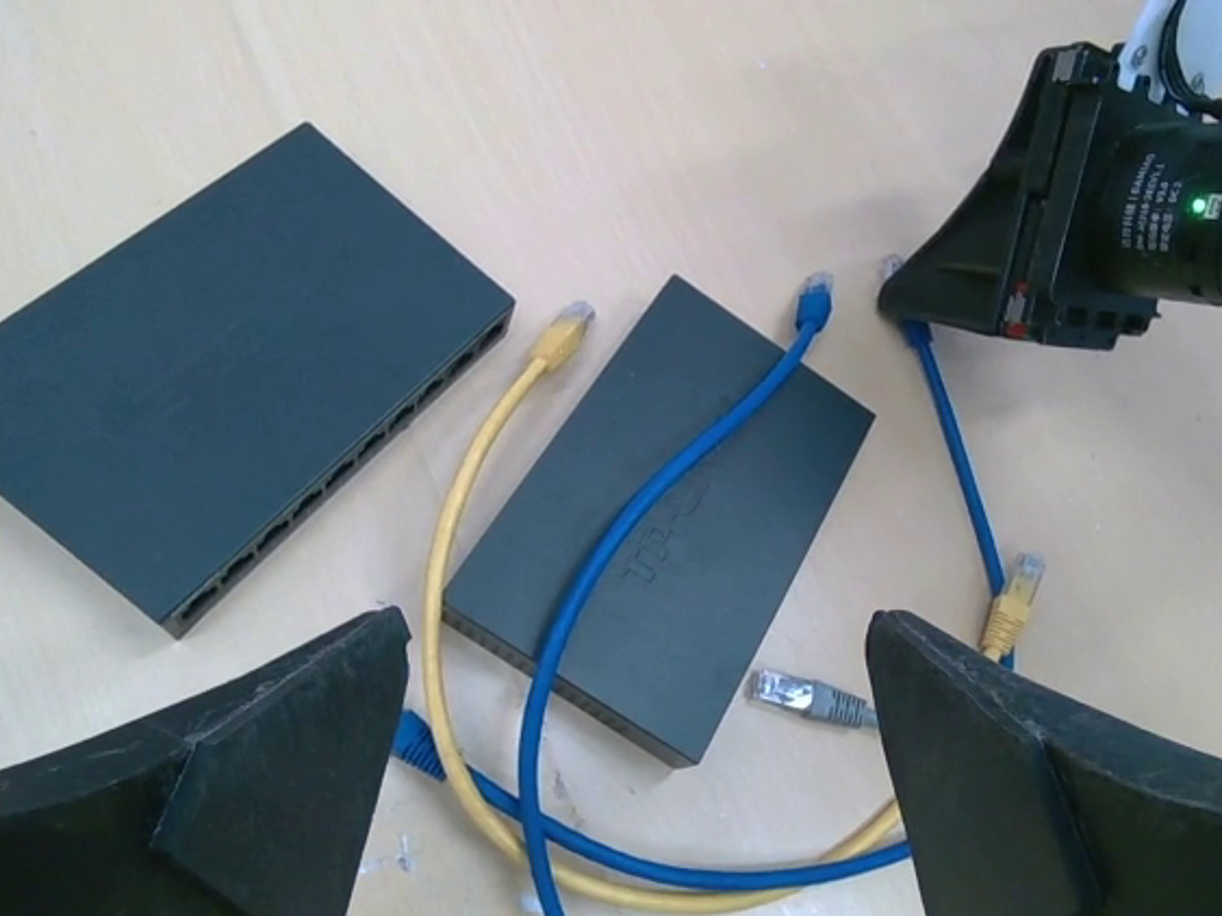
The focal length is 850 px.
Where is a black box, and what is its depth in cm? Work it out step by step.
Pixel: (179, 400)
Edges: (37, 525), (389, 196)
Size in pixels = √((389 - 37)² + (525 - 196)²) = 482 px
Physical size ≈ 15.4 cm
Depth = focal length · physical size / size in pixels = 850 · 15.4 / 482 = 27.2 cm
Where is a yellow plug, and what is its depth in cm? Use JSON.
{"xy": [565, 335], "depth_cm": 31.4}
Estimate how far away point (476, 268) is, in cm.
30.3
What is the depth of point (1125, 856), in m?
0.069
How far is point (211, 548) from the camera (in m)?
0.245
